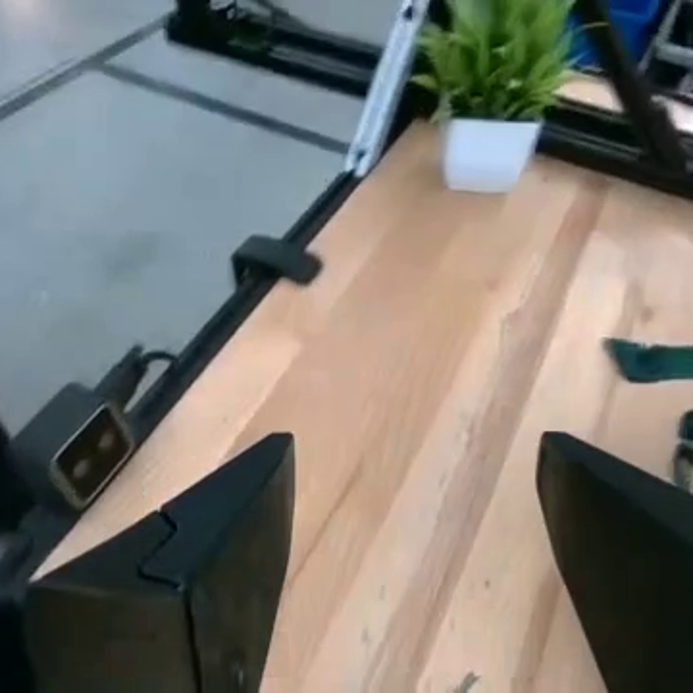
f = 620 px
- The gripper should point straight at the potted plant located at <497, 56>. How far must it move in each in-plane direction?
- 85 mm to the right and 95 mm up.
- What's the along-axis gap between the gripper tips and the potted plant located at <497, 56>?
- Around 360 mm.
